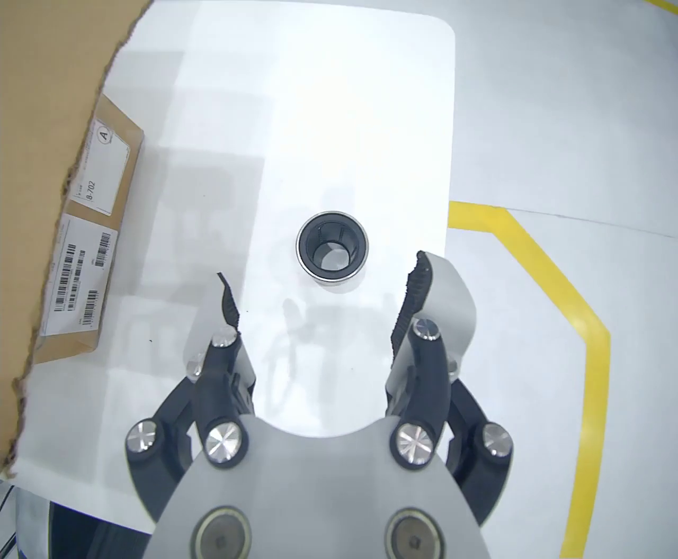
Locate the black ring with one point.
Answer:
(331,256)

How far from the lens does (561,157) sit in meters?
0.865

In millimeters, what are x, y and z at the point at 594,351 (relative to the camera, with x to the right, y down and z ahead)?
(867, 278, 750)

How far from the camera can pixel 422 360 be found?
7.3 cm

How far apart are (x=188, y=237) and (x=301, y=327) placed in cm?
14.3

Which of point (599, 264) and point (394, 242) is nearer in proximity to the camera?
point (394, 242)

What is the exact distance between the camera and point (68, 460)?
0.739 feet

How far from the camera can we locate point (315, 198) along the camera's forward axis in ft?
0.818

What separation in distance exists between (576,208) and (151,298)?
122.6 centimetres

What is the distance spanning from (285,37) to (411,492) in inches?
15.12

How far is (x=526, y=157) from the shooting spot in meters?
0.868

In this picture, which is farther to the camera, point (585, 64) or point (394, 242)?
point (585, 64)

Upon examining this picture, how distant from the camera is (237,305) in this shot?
0.791ft

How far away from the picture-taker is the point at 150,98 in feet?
0.880

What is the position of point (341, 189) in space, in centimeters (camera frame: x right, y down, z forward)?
(1.0, -7.7, 24.9)

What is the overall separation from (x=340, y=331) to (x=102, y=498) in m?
0.294

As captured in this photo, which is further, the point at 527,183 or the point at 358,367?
the point at 527,183

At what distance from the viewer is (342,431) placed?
228 mm
